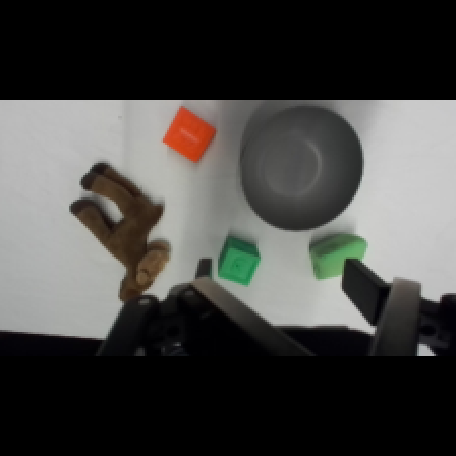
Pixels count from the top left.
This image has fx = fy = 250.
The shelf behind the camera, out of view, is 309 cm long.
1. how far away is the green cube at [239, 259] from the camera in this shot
40.5 centimeters.
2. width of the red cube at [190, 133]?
5.5 centimeters.
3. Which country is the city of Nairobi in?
Nairobi is in Kenya.
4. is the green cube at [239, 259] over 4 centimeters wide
Yes.
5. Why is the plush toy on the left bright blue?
The plush toy on the left isn't blue; it is brown.
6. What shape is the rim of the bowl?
The rim of the bowl is round.
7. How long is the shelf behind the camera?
309 cm
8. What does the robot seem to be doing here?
Picking up small objects on a table
